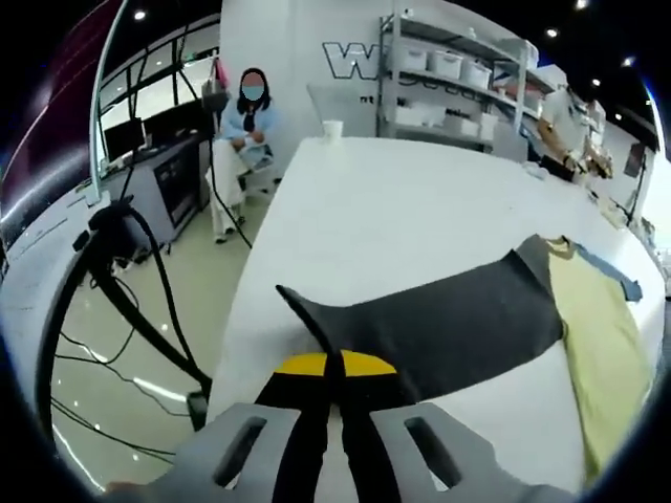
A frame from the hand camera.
Input: Is the spot at pixel (x=265, y=240) nearer to the point the photo was taken from than the spot at pixel (x=318, y=300)?
Output: No.
Input: Of the two, the spot at pixel (x=295, y=250) and the spot at pixel (x=485, y=346), which one is farther back?
Output: spot at pixel (x=295, y=250)
Input: Is the spot at pixel (x=387, y=67) further away from the camera than the spot at pixel (x=176, y=171)?
Output: Yes.
Input: Let me know the depth of the spot at pixel (x=193, y=133). Measure in meters. Number only.
Output: 1.494
Input: Find the real distance, not the image one, between the spot at pixel (x=193, y=133) and the spot at pixel (x=265, y=240). Measure in meters. Number only.
Output: 2.041
Input: how far the spot at pixel (x=387, y=67) from the spot at pixel (x=318, y=300)
Measure in meters. Number only.
Output: 2.561
